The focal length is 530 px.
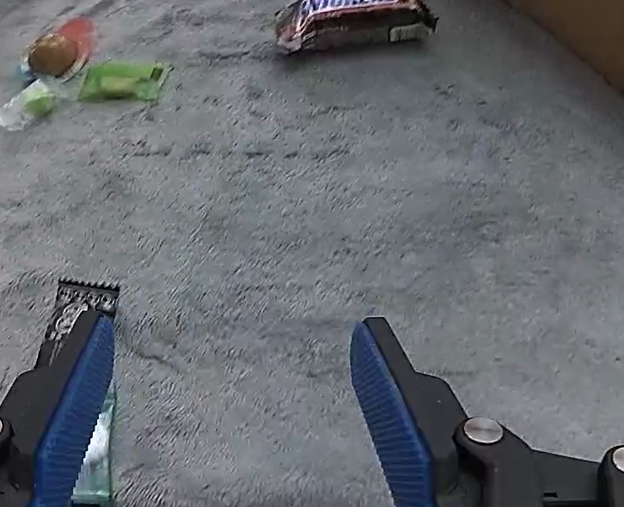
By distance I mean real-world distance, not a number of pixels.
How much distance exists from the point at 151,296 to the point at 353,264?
74 millimetres

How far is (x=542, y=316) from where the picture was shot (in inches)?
6.95

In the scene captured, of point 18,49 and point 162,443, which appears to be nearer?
point 162,443

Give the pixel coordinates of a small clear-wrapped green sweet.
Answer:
(29,104)

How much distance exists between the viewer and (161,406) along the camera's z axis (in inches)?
6.67

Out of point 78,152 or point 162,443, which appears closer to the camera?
point 162,443

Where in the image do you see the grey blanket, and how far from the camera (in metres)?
(483, 293), 0.182 metres

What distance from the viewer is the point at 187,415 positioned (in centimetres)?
16.8

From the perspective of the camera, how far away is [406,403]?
0.294 ft

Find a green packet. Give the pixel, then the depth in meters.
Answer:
[124, 81], 0.237 meters

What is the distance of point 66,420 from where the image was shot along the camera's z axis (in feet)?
0.260

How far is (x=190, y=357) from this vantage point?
178 millimetres

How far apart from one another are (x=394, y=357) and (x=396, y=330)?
0.254 ft

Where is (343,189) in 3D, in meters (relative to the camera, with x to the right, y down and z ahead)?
(0.012, -0.025, 0.205)

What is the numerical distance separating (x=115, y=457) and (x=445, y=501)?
0.413 ft

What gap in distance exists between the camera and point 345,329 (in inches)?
7.06

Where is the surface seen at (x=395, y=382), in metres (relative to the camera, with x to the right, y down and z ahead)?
(0.016, 0.024, 0.095)

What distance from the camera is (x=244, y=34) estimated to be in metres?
0.250

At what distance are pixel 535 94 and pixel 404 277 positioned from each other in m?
0.112

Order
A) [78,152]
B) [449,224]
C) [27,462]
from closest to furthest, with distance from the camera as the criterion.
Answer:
1. [27,462]
2. [449,224]
3. [78,152]
